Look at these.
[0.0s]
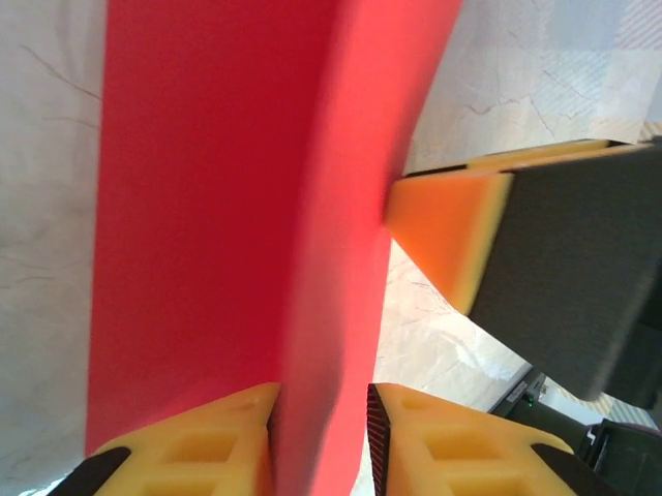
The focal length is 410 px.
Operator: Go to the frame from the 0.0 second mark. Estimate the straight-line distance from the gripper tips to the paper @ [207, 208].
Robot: I estimate 5.1 centimetres.
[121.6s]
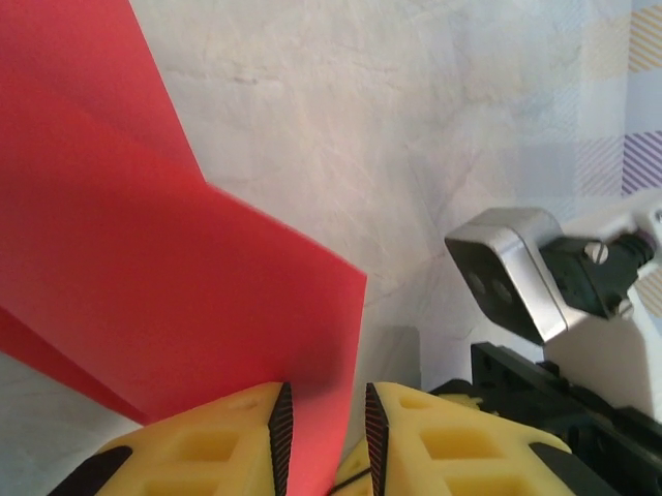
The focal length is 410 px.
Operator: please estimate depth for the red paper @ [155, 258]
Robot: Close to 9.4 centimetres.
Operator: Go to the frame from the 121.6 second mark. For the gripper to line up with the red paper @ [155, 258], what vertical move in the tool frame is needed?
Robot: Go 2.9 centimetres up.
